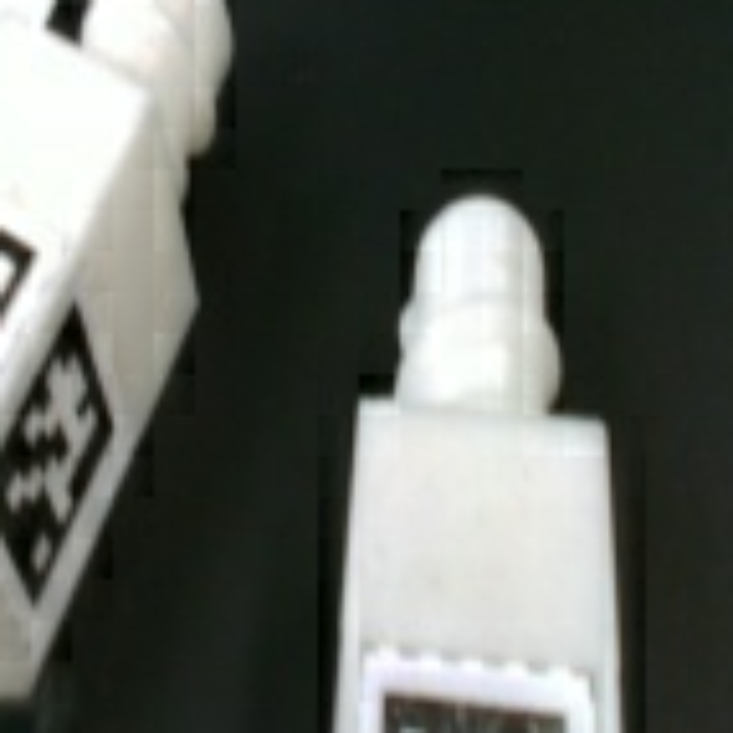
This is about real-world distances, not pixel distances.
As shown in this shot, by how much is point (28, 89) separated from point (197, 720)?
6.1cm

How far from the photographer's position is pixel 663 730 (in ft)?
0.383

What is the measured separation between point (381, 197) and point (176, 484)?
0.163ft

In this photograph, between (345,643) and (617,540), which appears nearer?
(345,643)

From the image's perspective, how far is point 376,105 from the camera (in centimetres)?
16.4

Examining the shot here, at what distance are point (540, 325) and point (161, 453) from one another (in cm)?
6.5

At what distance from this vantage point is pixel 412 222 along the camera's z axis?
15.2 cm

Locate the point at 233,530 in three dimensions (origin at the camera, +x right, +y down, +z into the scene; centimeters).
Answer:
(-2.2, 1.5, 13.1)

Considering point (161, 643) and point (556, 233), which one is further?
point (556, 233)

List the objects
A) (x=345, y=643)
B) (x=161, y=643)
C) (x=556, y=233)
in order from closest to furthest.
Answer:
(x=345, y=643) < (x=161, y=643) < (x=556, y=233)

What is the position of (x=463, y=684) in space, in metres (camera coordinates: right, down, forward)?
(0.011, 0.019, 0.089)

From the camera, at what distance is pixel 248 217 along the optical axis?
6.09 inches

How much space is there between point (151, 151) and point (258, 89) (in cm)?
4.5

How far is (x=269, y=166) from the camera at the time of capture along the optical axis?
159mm

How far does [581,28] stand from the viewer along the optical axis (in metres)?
0.169

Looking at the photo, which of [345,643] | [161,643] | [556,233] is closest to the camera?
[345,643]

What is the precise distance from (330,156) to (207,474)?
46 millimetres

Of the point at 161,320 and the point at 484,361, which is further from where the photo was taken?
the point at 161,320

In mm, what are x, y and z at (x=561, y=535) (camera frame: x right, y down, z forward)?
(22, 11, 94)

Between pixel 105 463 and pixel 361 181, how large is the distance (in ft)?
0.186

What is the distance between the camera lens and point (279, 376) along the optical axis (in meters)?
0.142

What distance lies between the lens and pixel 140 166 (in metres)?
0.124

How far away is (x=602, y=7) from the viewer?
17.0 cm
